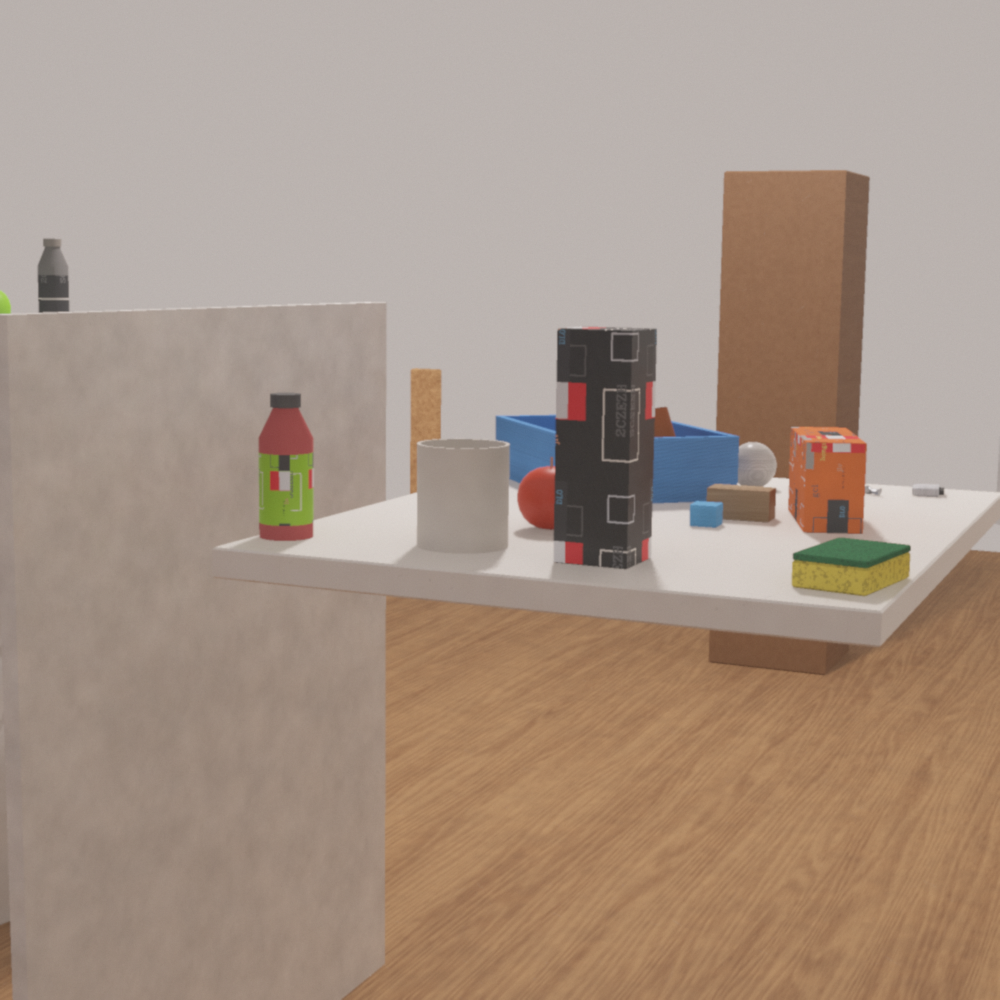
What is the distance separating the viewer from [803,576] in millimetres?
1374

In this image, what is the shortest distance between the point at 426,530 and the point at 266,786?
2.297ft

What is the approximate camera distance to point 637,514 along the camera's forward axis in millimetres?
1469

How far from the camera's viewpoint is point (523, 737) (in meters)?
3.637

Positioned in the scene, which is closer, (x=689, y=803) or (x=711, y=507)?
(x=711, y=507)

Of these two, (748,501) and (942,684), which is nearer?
(748,501)

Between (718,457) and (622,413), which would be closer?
(622,413)

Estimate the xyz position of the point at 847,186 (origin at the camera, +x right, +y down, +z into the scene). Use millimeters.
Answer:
(866, -782, 4063)

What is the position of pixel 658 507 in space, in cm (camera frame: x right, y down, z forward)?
(17.8, 0.8, 183.3)

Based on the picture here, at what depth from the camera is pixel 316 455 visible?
7.091 ft

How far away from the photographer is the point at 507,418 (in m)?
2.068

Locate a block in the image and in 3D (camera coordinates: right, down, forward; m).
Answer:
[744,502], at (0.261, 0.003, 1.739)

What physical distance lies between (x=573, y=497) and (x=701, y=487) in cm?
44.3

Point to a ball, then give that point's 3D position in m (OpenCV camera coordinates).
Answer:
[755, 465], at (0.309, -0.042, 1.967)

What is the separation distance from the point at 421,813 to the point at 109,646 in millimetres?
1443

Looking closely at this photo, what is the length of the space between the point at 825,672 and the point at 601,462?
2.912 metres

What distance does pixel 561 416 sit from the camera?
1462 millimetres

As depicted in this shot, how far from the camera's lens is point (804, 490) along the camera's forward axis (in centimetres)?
166.5

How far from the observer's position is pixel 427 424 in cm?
532.2
